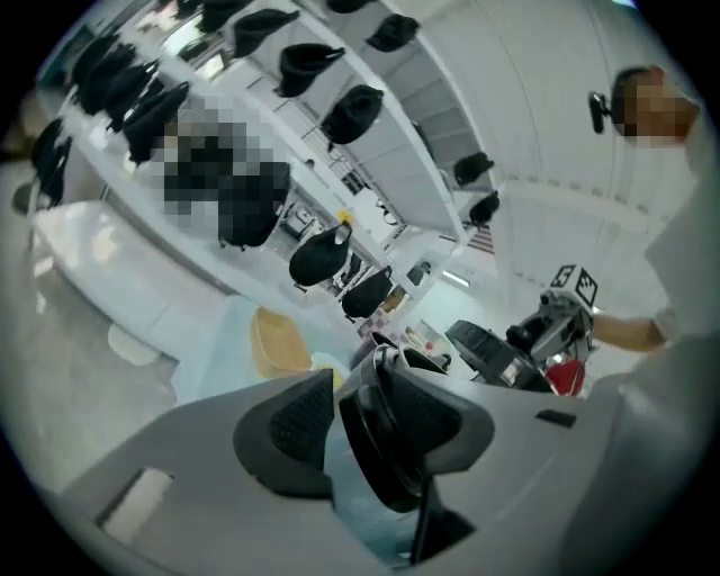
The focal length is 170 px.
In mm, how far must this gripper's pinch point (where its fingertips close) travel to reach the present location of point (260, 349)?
261

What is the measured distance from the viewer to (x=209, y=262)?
41.6cm

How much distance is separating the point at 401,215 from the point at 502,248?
7.214ft

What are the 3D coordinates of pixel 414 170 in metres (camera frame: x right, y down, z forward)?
(0.240, -0.530, 0.685)

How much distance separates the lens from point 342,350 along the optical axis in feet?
1.890

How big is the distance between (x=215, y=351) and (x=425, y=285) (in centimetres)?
89.7

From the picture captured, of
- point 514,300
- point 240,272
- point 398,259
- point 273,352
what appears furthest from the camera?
point 514,300

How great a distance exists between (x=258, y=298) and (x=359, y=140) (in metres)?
0.935

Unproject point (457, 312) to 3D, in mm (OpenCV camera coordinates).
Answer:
(2558, 761, 4228)

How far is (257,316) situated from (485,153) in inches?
49.15

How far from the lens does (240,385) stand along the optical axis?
211 millimetres

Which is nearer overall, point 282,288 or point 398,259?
point 282,288

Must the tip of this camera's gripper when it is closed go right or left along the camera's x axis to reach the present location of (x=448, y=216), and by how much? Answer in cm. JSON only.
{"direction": "right", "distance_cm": 42.8}

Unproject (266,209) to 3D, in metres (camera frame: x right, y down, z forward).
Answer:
(-0.263, -0.202, 0.403)

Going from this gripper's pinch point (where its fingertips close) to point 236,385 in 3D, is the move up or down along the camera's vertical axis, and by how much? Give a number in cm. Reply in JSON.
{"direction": "down", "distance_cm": 10.6}

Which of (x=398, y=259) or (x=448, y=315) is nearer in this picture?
(x=398, y=259)

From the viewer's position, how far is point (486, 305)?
381.2cm

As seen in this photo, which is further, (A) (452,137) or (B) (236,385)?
(A) (452,137)

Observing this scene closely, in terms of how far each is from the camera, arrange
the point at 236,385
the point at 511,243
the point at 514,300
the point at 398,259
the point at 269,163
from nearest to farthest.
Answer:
the point at 236,385 < the point at 269,163 < the point at 398,259 < the point at 511,243 < the point at 514,300

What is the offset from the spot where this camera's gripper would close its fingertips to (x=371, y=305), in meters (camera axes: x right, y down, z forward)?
(0.028, 0.032, 0.568)

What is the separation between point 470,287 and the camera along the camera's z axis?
14.058 feet

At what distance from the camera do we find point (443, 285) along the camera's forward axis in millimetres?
4830

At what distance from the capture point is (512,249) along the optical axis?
2.333 meters

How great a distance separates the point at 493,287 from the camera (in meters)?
3.758

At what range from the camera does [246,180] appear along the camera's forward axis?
35.8 centimetres

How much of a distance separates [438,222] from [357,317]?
71.9cm

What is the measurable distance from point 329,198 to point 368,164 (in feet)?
2.199
